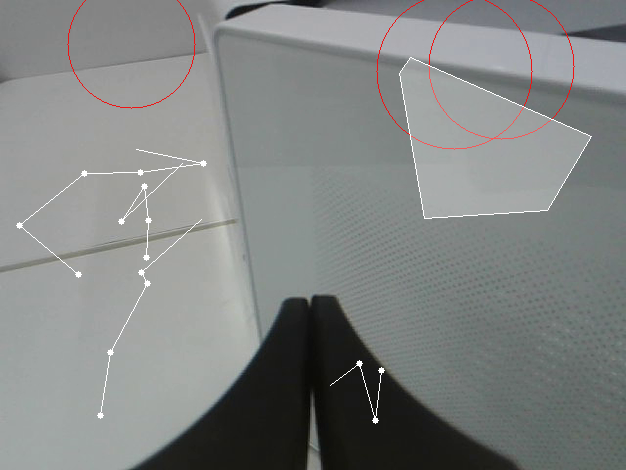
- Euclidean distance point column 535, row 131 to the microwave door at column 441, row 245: 4.9 centimetres
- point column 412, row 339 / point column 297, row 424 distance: 12.1 centimetres
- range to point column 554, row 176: 11.9 centimetres
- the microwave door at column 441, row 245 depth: 15.3 centimetres
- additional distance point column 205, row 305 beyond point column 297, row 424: 33.9 centimetres
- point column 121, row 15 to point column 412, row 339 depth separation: 67.1 centimetres
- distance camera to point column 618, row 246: 11.8 centimetres
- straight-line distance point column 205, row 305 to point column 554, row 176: 33.8 centimetres
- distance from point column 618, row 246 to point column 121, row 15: 91.3 centimetres
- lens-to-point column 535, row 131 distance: 11.6 centimetres
